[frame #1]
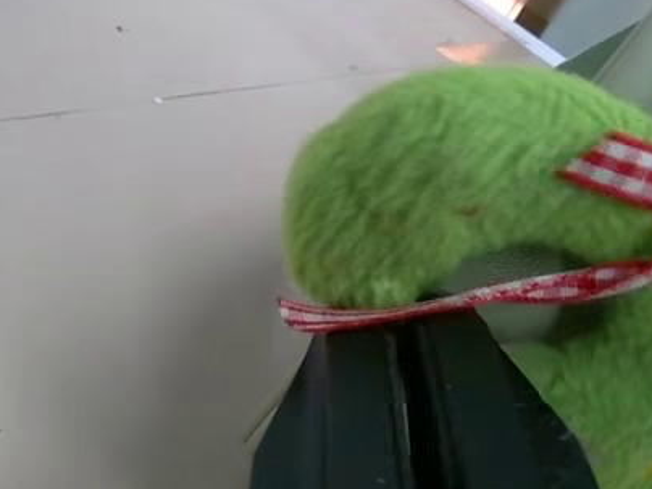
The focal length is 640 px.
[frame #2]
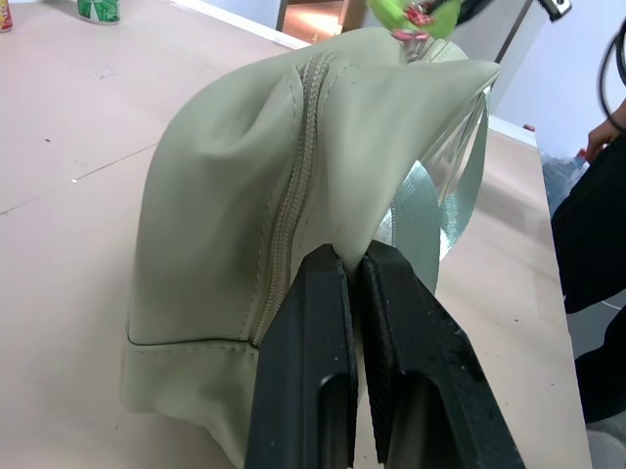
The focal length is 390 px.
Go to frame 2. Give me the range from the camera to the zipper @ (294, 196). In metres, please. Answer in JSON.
{"estimate_m": 0.107}
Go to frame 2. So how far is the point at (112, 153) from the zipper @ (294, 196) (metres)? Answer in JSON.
{"estimate_m": 0.276}
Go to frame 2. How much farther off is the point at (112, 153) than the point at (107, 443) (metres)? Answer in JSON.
{"estimate_m": 0.161}
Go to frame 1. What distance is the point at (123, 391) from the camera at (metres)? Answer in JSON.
{"estimate_m": 0.172}
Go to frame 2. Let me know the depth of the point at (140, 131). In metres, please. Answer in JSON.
{"estimate_m": 0.358}
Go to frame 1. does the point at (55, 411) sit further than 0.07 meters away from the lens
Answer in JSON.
{"estimate": true}
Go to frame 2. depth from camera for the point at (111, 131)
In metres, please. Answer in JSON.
{"estimate_m": 0.348}
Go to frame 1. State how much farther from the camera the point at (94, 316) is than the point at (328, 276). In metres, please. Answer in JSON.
{"estimate_m": 0.104}
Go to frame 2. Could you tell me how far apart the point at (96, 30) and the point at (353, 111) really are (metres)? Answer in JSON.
{"estimate_m": 0.597}
